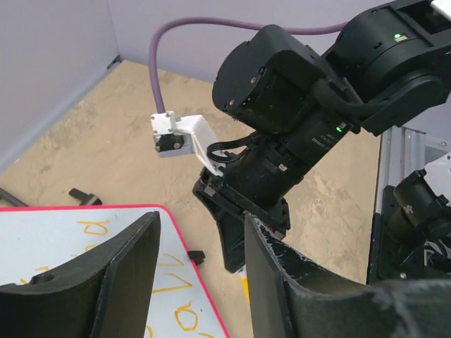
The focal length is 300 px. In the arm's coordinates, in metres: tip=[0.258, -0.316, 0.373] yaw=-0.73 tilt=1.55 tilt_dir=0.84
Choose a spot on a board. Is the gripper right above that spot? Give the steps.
Board: at (22, 241)
Going straight down, the gripper lands: below the picture
Error right in the picture ≈ -0.217 m
Error up in the picture ≈ 0.090 m
Picture right, in the arm's axes = (cos(yaw), sin(yaw)) = (cos(-0.73), sin(-0.73)) = (0.745, -0.667)
Picture up, in the arm's axes = (-sin(yaw), cos(yaw)) = (0.667, 0.745)
Move = error right × picture right + error up × picture up = -0.217 × (0.745, -0.667) + 0.090 × (0.667, 0.745) = (-0.102, 0.212) m
Goal = tip + move = (0.258, -0.316) + (-0.102, 0.212) = (0.156, -0.104) m
Length of the move = √((-0.102)² + 0.212²) = 0.235 m
Lined up (within 0.02 m)? 0.235 ≥ 0.02, so no
